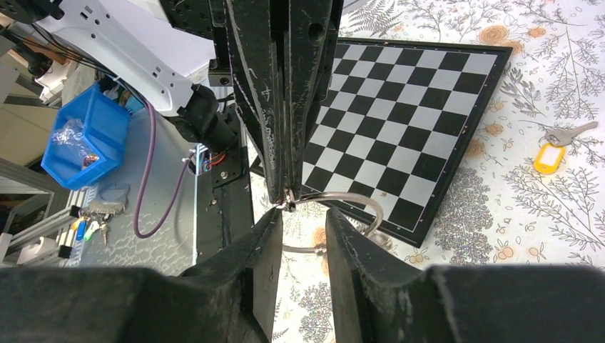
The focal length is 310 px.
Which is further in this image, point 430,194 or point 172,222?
point 172,222

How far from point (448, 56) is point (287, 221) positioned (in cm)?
35.7

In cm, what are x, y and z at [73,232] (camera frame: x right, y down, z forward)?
(-57.5, 14.2, 75.6)

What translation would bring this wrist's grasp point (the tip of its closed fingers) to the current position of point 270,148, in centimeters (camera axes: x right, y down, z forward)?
(-1.6, -3.1, 0.0)

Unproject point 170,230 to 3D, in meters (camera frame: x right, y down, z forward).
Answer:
(-0.264, 0.108, 0.602)

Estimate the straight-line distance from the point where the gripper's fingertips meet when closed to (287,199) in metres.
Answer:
0.010

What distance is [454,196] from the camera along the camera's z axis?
0.397m

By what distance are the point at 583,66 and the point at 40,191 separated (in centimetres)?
282.0

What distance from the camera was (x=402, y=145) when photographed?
43.9 cm

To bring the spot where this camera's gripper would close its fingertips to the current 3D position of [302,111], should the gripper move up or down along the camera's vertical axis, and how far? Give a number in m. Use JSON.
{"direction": "up", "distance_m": 0.049}

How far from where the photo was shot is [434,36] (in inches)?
20.79

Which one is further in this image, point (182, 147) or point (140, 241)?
point (182, 147)

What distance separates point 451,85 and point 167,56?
0.686 metres

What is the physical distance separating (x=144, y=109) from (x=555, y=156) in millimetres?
924

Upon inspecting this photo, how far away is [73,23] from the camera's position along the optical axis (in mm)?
367

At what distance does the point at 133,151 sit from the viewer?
79.8cm

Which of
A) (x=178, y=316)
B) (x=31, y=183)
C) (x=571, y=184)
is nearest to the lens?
(x=178, y=316)

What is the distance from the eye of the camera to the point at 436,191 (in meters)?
0.389

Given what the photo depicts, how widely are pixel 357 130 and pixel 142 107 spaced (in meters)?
0.685

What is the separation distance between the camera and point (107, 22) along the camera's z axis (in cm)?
39.9

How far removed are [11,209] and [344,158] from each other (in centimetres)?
305.4

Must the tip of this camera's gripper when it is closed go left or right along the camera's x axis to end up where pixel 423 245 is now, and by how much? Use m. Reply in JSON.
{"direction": "right", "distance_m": 0.149}

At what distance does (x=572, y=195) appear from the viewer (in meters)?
0.341

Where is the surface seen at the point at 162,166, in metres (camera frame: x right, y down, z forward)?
(-0.332, -0.021, 0.713)

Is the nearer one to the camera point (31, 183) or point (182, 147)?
point (182, 147)

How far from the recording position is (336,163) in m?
0.476

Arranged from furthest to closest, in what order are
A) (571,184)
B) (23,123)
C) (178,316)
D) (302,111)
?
1. (23,123)
2. (571,184)
3. (302,111)
4. (178,316)
